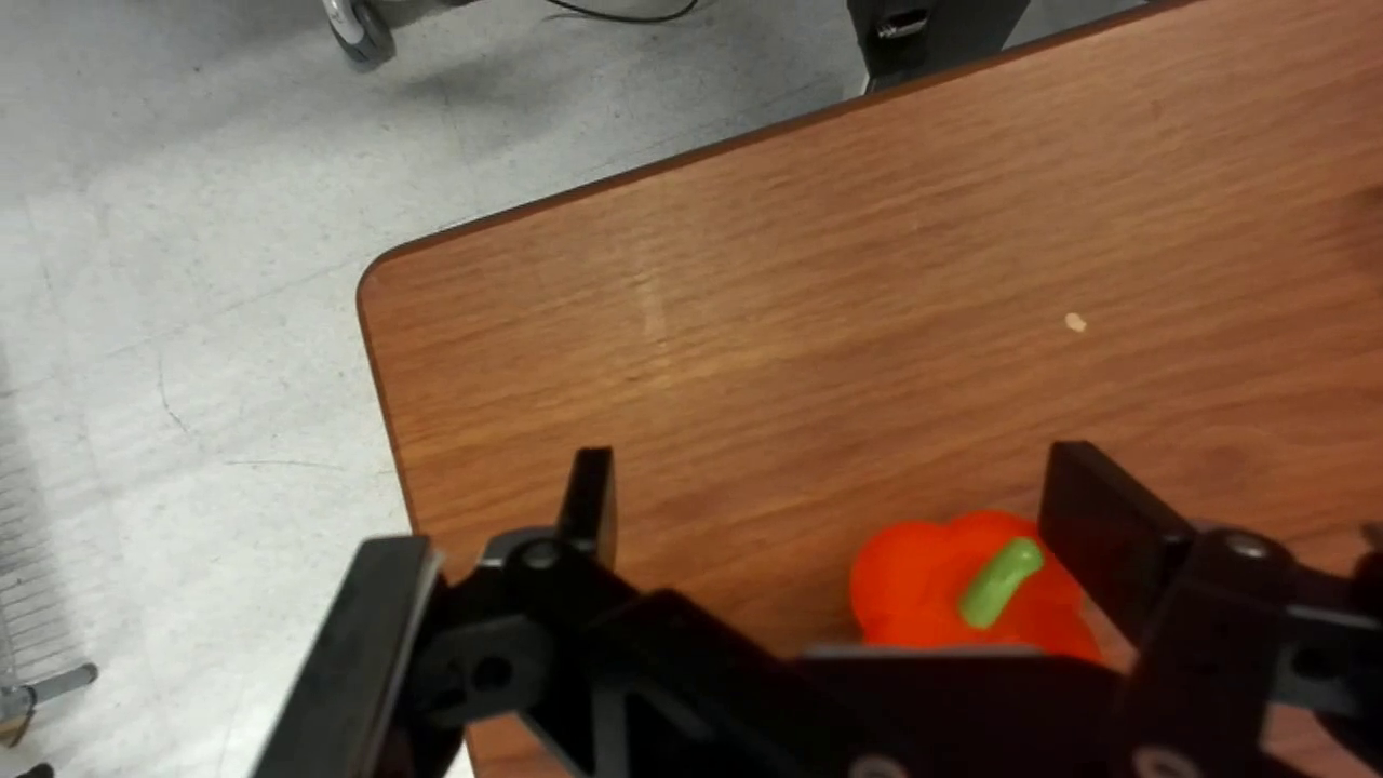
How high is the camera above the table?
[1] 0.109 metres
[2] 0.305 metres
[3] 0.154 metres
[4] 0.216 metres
4
